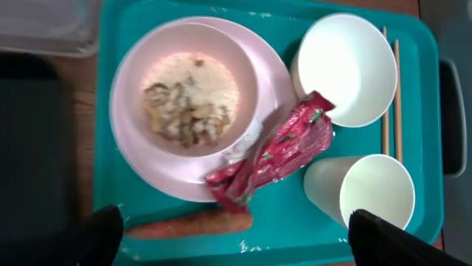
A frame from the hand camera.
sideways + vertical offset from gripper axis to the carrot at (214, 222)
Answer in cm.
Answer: The sideways and vertical offset from the gripper's axis to the carrot at (214, 222) is 2.1 cm to the left and 10.9 cm down.
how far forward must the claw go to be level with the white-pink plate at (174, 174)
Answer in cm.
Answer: About 12.3 cm.
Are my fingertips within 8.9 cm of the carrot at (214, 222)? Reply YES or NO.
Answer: NO
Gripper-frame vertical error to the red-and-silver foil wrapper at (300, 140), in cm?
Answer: Shift 2.6 cm down.
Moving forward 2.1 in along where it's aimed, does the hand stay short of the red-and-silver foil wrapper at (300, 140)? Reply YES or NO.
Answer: YES
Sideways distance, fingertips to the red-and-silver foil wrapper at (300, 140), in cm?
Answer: That's 5.7 cm to the right.
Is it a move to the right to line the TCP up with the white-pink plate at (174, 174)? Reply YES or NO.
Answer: NO
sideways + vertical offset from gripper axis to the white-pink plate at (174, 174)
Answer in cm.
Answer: Go 6.1 cm to the left and 6.7 cm down.
